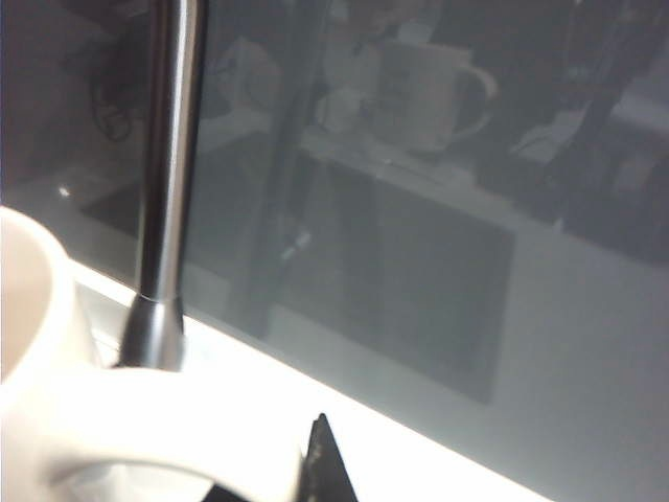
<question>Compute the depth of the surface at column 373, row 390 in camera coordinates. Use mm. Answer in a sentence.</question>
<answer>The distance from the camera to the surface at column 373, row 390 is 371mm.</answer>
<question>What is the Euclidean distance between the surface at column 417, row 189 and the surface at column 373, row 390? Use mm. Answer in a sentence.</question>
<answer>The distance separating the surface at column 417, row 189 and the surface at column 373, row 390 is roughly 170mm.</answer>
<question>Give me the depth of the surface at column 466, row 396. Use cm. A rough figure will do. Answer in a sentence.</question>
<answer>The surface at column 466, row 396 appears at a camera distance of 35cm.</answer>
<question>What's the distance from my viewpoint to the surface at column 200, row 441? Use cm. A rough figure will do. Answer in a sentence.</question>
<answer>In this image, the depth of the surface at column 200, row 441 is roughly 7cm.</answer>
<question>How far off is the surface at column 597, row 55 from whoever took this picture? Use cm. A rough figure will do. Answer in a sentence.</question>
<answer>The camera sees the surface at column 597, row 55 at a depth of 23cm.</answer>
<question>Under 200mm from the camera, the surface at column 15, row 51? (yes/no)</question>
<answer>No</answer>
